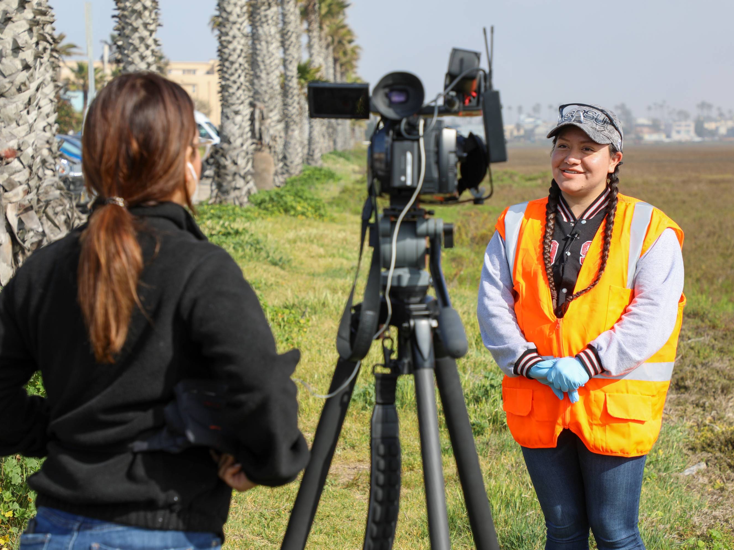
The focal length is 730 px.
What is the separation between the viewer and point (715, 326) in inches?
318

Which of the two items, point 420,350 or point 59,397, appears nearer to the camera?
point 59,397

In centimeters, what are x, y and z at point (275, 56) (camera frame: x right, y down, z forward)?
(-274, -657, 2178)

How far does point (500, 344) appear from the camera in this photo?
8.72 ft

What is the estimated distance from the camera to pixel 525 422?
8.73ft

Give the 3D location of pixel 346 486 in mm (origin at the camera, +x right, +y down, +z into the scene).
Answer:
(-121, 1237, 4234)

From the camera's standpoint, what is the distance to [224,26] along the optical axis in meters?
15.3

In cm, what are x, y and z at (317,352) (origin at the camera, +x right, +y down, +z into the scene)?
(-42, 66, 613)

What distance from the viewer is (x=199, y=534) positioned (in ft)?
5.43

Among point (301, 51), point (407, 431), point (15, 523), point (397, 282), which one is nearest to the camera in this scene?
point (397, 282)

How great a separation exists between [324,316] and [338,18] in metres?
39.0

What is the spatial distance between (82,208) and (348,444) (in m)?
7.67

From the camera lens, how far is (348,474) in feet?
14.4

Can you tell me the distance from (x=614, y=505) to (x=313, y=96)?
1.73 metres

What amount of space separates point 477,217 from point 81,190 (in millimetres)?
9592

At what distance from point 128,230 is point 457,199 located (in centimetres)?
95

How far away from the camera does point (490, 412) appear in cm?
499

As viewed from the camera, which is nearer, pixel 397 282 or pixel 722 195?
pixel 397 282

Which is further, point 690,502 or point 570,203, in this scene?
point 690,502

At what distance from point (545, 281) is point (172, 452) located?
1.54m

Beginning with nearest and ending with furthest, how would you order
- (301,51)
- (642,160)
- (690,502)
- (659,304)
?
(659,304), (690,502), (301,51), (642,160)

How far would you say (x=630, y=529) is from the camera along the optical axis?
2.57 m

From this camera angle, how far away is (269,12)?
2140cm
